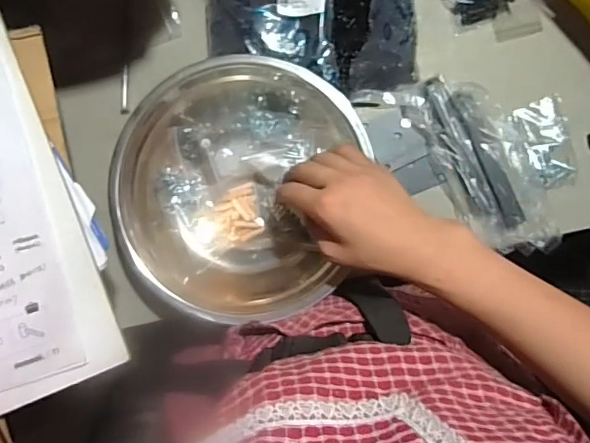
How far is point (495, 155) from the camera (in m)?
0.474
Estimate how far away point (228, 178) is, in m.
0.458
